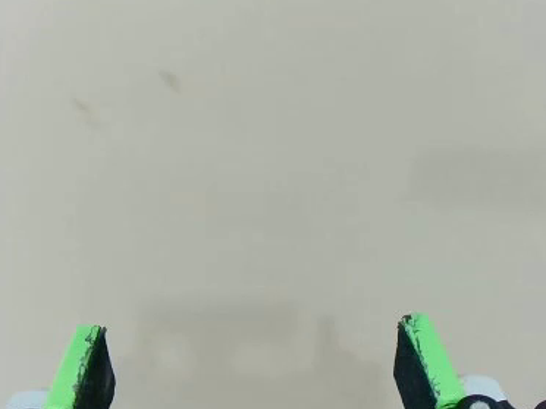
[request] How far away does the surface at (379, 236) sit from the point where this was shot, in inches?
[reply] I'd estimate 11.1 in.
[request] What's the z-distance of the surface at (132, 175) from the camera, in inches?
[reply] Estimated at 11.8 in.
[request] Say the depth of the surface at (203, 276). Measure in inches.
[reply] Looks like 11.4 in.
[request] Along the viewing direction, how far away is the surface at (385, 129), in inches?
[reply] Roughly 11.4 in from the viewpoint.
